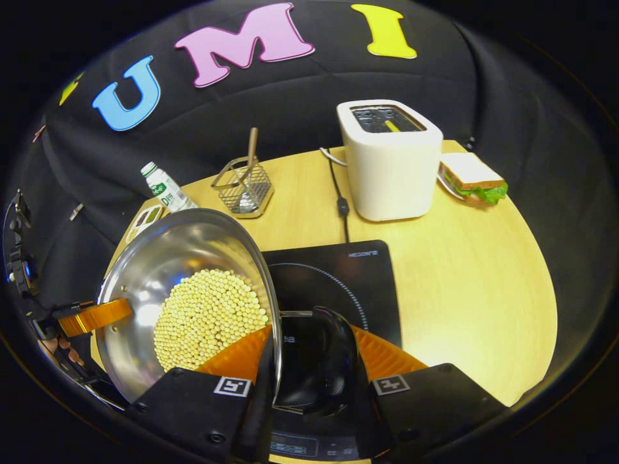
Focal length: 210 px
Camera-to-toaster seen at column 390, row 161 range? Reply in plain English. The toaster seen at column 390, row 161 appears at a camera distance of 21.8 centimetres.
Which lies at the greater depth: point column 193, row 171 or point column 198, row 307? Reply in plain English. Of point column 193, row 171 and point column 198, row 307, the one sitting further away is point column 193, row 171.
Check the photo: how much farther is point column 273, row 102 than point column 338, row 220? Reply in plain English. The camera's distance to point column 273, row 102 is greater than its distance to point column 338, row 220 by 15.8 centimetres.
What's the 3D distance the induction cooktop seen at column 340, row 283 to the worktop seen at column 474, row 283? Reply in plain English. As the crow flies, the induction cooktop seen at column 340, row 283 to the worktop seen at column 474, row 283 is 19.4 centimetres.
